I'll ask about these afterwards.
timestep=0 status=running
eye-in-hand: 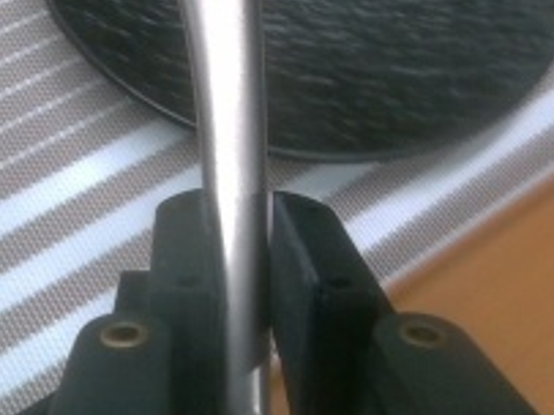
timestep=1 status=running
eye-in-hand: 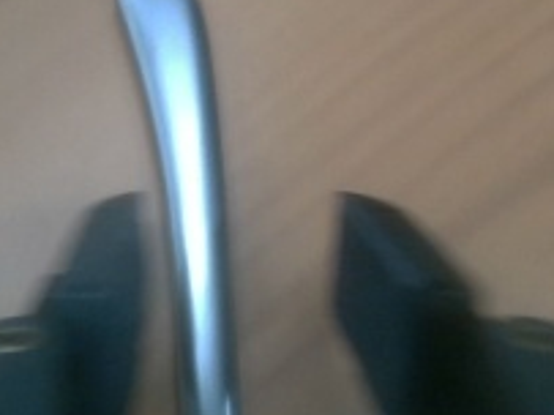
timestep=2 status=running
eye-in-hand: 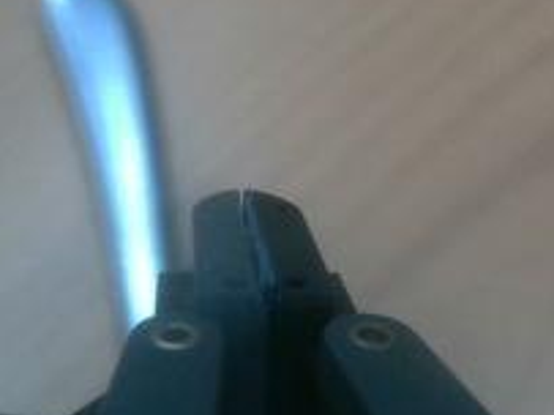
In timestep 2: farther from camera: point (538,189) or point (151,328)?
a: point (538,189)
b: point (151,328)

a

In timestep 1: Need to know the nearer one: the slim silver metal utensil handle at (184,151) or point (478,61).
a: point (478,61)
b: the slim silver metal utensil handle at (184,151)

b

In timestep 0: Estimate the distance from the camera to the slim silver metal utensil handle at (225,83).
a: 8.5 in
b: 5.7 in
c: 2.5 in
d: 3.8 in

d

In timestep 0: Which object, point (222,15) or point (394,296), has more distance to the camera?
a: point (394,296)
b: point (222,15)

a

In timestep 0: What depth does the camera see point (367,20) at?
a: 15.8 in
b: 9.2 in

b

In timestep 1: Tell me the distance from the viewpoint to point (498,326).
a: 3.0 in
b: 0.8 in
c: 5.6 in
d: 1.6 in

a

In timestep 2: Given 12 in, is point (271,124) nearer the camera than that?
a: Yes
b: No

a

